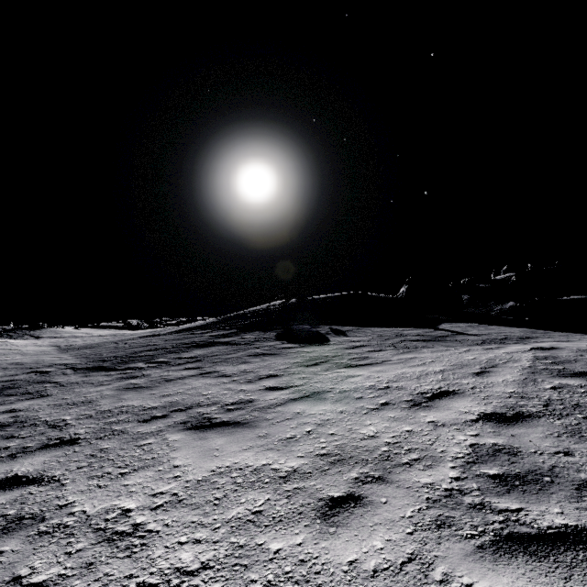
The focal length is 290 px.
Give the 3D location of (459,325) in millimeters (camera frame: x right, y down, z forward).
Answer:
(8245, 1576, 14617)

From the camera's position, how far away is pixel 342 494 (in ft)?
7.98

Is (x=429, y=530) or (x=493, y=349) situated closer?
(x=429, y=530)

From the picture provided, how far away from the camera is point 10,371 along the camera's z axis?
1074cm

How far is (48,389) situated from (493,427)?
1049 cm

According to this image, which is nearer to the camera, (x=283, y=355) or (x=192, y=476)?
(x=192, y=476)

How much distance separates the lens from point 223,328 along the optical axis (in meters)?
18.5

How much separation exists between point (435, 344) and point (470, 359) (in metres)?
3.45

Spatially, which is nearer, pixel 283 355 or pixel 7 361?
pixel 283 355

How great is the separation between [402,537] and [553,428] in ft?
7.64

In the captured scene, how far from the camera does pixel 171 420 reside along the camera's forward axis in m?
5.05

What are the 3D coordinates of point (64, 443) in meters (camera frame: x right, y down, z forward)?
(-3.49, 2.29, 4.48)

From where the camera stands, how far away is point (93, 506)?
2756 millimetres

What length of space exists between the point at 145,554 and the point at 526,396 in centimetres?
457

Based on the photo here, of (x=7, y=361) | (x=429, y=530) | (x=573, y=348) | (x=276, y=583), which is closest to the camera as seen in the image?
(x=276, y=583)

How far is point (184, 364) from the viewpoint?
10.0 meters

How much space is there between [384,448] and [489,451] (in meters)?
0.95

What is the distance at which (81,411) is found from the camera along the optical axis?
6004 millimetres

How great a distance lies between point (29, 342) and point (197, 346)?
1633 centimetres

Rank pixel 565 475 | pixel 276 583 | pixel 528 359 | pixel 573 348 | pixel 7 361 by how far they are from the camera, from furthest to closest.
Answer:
pixel 7 361 > pixel 573 348 > pixel 528 359 > pixel 565 475 > pixel 276 583

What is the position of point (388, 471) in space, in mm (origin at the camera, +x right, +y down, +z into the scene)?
(861, 1618, 2662)

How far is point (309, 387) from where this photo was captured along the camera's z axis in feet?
19.8

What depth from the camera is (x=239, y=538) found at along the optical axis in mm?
2086
